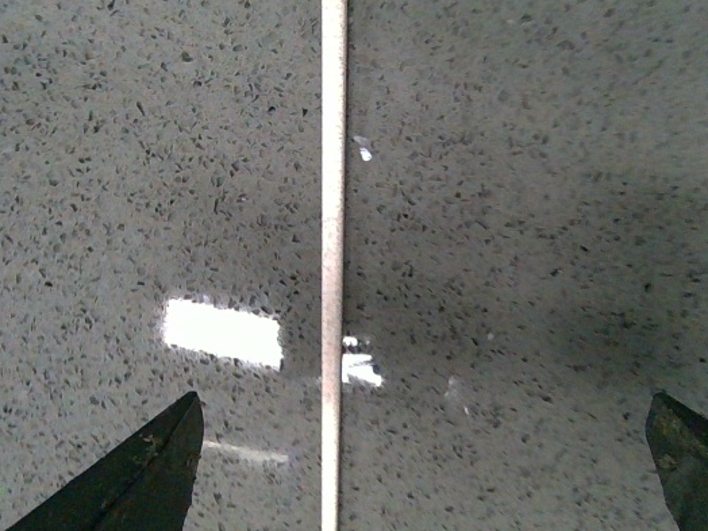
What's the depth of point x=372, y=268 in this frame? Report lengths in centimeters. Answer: It's about 16.9 centimeters away.
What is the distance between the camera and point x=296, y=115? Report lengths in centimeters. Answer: 16.6 centimeters, roughly.
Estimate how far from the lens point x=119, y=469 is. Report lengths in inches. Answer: 3.0 inches from the camera.
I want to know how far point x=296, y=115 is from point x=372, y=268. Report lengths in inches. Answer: Around 2.0 inches, point to point.
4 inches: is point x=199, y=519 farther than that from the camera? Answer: yes
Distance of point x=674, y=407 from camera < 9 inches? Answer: yes
